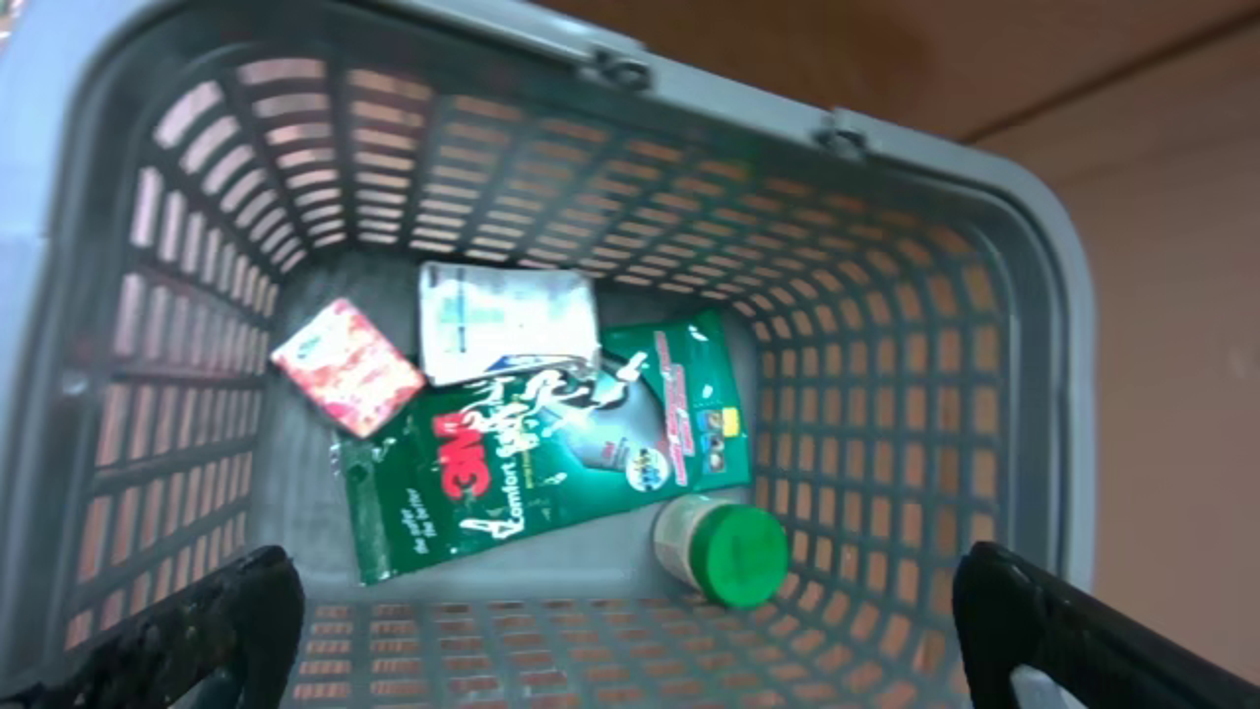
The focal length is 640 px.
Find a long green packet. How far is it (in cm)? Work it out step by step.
Pixel: (514, 455)
Edge pixels: (349, 494), (735, 391)
Size in pixels = sqrt((735 - 349)**2 + (494 - 391)**2) = 400 px
True size ~ 28.8 cm
Depth = focal length * true size / size in pixels = 640 * 28.8 / 400 = 46.1 cm
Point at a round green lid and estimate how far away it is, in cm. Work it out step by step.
Pixel: (737, 560)
Edge pixels: (739, 505), (739, 605)
Size in pixels = 605 - 505 = 100 px
True size ~ 6.4 cm
Depth = focal length * true size / size in pixels = 640 * 6.4 / 100 = 41.0 cm
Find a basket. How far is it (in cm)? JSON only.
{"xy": [264, 150], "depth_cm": 26.9}
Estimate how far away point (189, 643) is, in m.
0.071
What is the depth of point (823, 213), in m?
0.334
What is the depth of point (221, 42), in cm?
20.6
